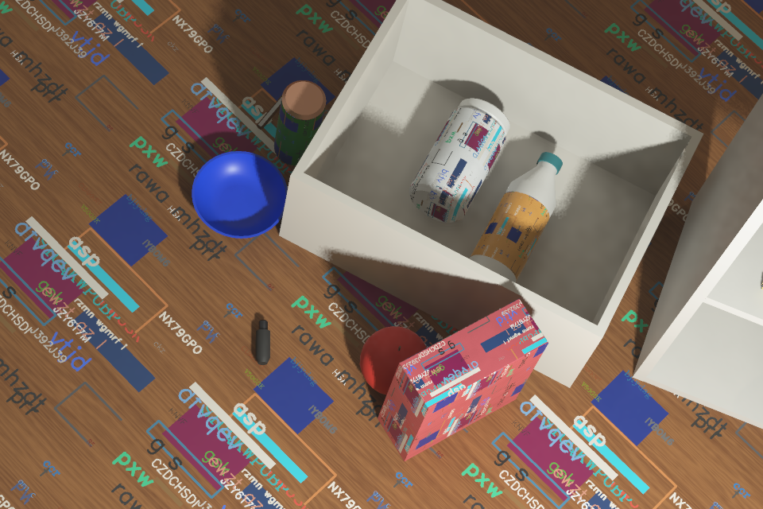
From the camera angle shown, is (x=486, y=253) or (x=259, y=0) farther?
(x=259, y=0)

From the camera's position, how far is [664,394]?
2.30 metres

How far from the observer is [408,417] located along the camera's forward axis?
2131 millimetres

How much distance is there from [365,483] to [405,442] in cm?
7.3

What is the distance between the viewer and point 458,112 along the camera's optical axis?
92.38 inches

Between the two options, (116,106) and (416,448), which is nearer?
(416,448)

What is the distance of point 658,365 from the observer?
7.552 feet

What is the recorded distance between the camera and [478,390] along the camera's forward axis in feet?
6.92

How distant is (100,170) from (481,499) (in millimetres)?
614

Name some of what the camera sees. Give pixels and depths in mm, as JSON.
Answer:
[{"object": "plug", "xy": [262, 343], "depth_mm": 2245}]

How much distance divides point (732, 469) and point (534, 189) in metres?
0.41

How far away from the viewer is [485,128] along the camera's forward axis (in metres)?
2.33

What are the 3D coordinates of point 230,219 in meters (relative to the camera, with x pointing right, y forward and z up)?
(-0.184, 2.318, 0.042)

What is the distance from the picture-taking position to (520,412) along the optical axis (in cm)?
227.0

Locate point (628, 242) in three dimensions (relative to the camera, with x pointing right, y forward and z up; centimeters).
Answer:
(31.0, 237.5, 1.5)

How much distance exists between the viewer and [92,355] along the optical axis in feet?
7.32

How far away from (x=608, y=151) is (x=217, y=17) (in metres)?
0.53
